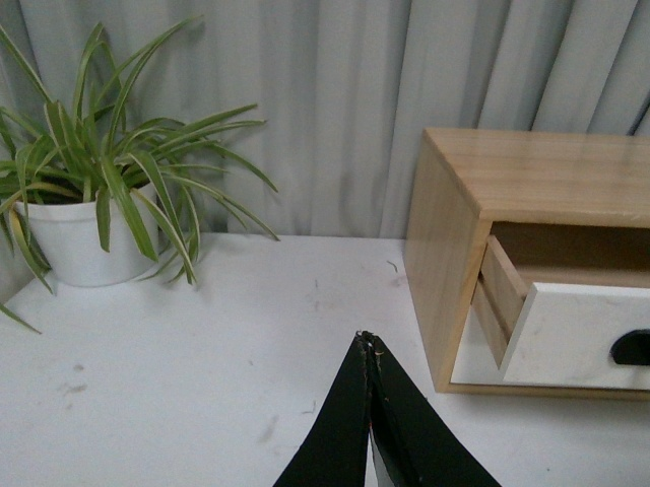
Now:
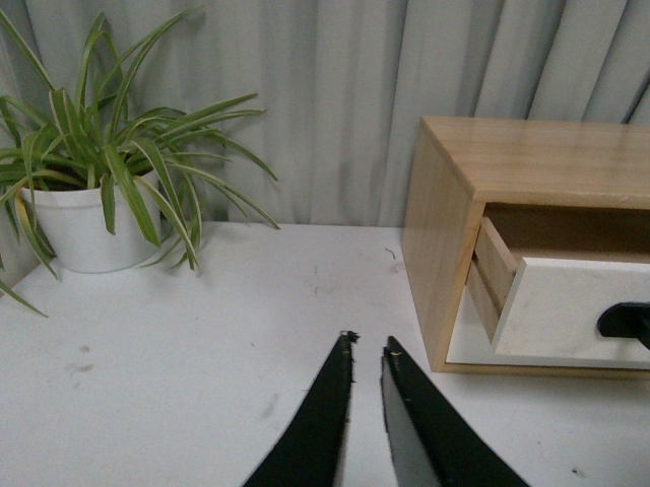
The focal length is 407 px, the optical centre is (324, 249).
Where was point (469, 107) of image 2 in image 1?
[472, 117]
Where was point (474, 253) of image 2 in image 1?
[480, 272]
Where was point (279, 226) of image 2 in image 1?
[279, 238]
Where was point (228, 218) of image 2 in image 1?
[227, 229]
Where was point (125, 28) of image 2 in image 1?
[123, 39]
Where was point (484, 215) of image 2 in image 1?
[491, 234]
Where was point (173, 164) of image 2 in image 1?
[170, 176]
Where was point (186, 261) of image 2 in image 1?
[183, 274]
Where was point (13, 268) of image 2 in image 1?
[7, 282]
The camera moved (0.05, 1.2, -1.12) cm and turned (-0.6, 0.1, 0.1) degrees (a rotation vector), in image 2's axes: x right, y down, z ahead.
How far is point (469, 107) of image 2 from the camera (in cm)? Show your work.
Same point in image 1: (472, 117)
Lens distortion: small
Corrected for the turn = (472, 117) rotated by (0.6, -0.1, -0.1) degrees = (471, 112)
Parallax in y = 112 - 107 = 5 px, too small to triangulate
Depth by eye ≈ 58.1 cm
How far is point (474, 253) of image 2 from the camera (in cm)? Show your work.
Same point in image 1: (480, 272)
Lens distortion: small
Corrected for the turn = (480, 272) rotated by (0.6, -0.1, -0.1) degrees = (479, 267)
Parallax in y = 267 - 253 = 14 px
Pixels from centre = 267 - 249 = 18 px
Depth = (focal length × move down - pixels from centre × move ahead) / parallax = (407 × 1.2 - 18 × (-1.12)) / 14 = (488.4 - (-20.16)) / 14 = 508.56 / 14 = 36.3 cm
